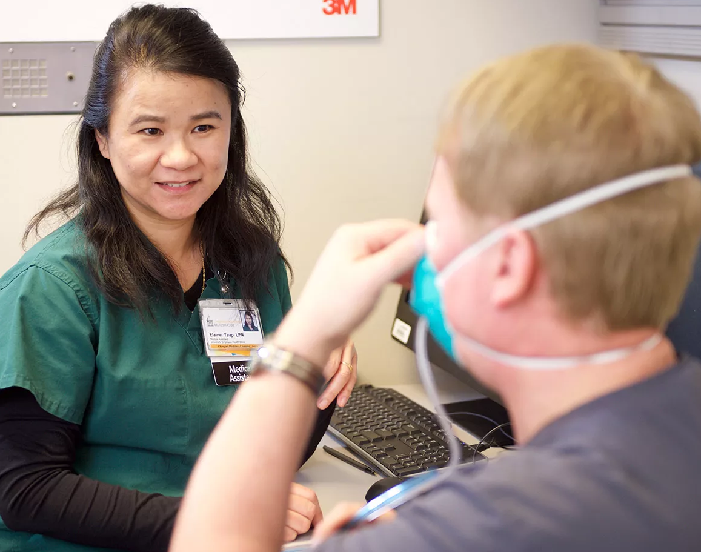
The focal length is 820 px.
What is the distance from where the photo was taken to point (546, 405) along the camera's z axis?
67 centimetres

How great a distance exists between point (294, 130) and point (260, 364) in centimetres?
134

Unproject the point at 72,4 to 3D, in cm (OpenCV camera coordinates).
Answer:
(-64, -62, 188)

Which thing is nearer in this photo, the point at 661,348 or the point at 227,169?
the point at 661,348

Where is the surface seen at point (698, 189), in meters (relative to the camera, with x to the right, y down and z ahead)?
(0.27, -0.07, 0.64)

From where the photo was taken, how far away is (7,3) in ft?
6.07

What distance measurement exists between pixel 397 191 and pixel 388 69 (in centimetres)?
31

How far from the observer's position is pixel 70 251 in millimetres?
1387

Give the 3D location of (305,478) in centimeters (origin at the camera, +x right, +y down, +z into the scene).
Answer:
(-9, 41, 164)

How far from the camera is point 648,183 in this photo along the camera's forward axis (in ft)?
2.02

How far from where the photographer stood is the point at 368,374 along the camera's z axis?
2226 millimetres

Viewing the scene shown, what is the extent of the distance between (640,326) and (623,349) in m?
0.02

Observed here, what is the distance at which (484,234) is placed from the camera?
26.0 inches

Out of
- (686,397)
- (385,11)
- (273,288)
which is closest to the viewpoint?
(686,397)

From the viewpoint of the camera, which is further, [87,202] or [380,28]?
[380,28]

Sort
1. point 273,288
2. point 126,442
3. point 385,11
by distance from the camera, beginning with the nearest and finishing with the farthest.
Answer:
1. point 126,442
2. point 273,288
3. point 385,11

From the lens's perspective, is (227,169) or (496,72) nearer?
(496,72)

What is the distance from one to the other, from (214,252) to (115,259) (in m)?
0.24

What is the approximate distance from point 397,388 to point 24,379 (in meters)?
1.13

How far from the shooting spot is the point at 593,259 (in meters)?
0.62

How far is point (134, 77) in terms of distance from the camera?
1410 mm

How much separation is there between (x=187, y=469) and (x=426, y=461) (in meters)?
0.46

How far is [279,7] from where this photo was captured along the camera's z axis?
1.96 meters
